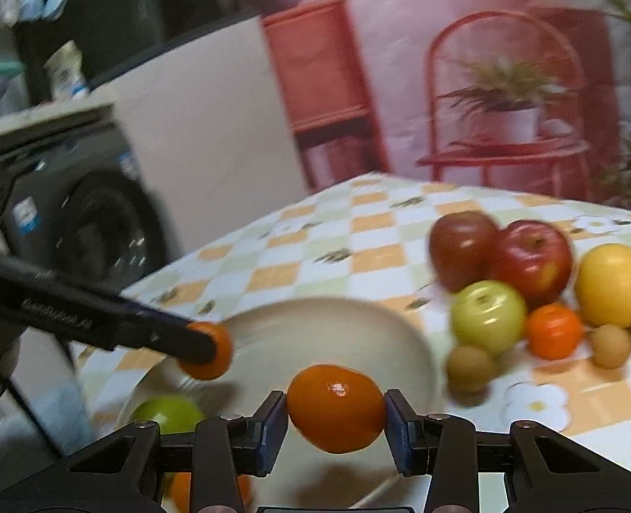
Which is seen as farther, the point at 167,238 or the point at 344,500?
the point at 167,238

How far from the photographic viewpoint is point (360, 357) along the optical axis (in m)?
0.24

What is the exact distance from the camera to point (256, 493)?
169 millimetres

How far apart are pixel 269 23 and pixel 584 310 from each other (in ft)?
2.88

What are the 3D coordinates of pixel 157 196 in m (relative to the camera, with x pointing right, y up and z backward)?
(-0.565, 0.226, -1.346)

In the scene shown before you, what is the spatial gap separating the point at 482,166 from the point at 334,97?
383 millimetres

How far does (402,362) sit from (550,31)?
91.9 cm

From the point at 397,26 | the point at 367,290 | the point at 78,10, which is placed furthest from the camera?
the point at 78,10

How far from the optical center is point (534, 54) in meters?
0.74

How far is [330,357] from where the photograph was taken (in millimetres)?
251

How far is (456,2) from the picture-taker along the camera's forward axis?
0.72 metres

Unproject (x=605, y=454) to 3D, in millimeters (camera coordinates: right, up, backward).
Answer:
(135, -87, -131)

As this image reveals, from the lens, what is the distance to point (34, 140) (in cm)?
89.5

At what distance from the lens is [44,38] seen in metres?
1.22

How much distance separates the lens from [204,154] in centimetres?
126.7

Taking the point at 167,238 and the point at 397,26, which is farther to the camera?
the point at 167,238

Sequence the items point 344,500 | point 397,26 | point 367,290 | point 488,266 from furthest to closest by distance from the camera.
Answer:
1. point 397,26
2. point 367,290
3. point 488,266
4. point 344,500

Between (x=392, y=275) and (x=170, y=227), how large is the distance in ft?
3.96

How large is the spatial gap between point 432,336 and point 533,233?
9.9 cm

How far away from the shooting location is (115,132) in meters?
1.21

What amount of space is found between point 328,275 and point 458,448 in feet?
1.02

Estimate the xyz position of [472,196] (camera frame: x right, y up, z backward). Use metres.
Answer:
(0.205, 0.084, -0.496)
